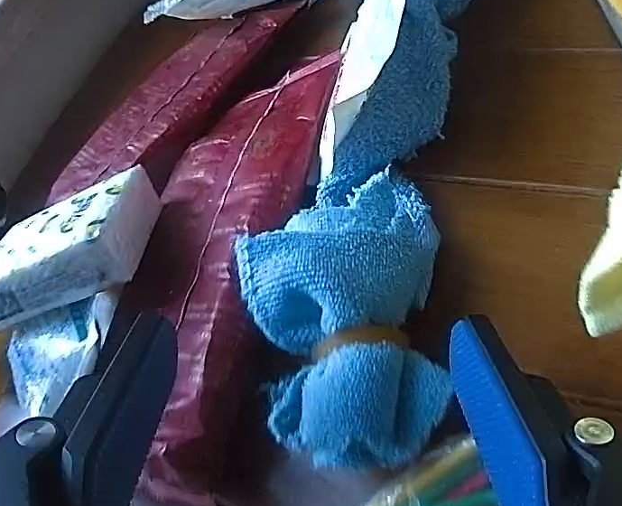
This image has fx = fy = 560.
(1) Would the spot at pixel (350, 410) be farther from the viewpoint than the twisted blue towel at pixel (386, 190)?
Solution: no
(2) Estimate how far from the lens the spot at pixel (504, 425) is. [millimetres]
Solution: Roughly 89 millimetres.
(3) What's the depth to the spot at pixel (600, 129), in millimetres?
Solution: Close to 166 millimetres.
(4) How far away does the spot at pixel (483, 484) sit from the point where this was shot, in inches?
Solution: Maybe 4.8 inches.
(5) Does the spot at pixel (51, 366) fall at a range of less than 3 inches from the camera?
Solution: no
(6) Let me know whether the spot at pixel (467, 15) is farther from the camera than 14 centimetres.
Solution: yes
